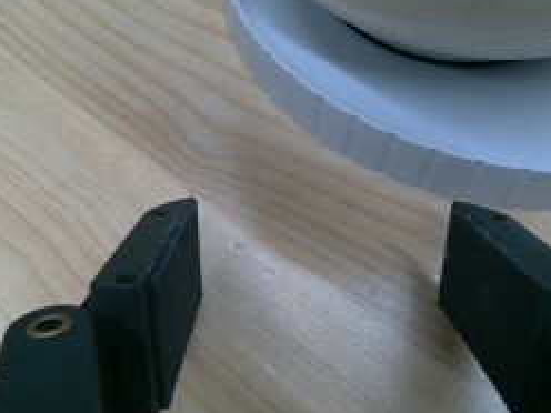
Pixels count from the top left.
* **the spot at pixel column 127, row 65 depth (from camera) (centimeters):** 14
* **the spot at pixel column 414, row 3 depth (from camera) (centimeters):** 9
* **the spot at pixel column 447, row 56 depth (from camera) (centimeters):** 11
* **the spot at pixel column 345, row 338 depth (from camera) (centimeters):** 10
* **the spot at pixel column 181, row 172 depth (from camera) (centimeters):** 12
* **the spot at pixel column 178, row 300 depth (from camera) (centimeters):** 8
